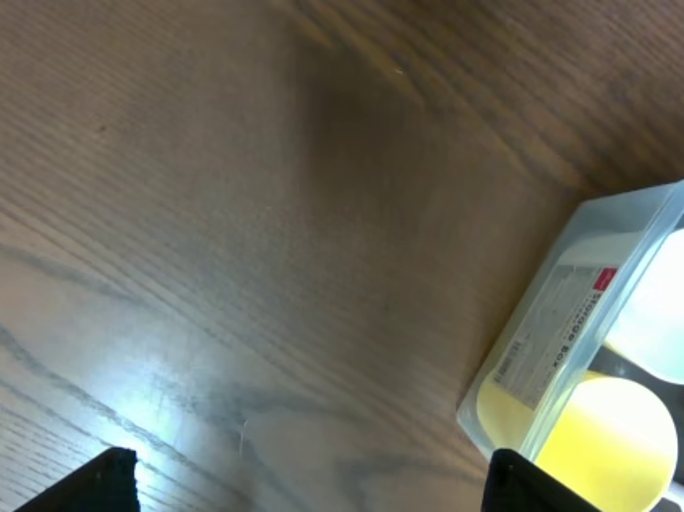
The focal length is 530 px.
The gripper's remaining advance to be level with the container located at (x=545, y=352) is 0.151 meters.
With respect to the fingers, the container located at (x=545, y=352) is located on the right.
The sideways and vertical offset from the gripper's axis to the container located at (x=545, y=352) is 0.121 meters to the right and 0.070 meters down.
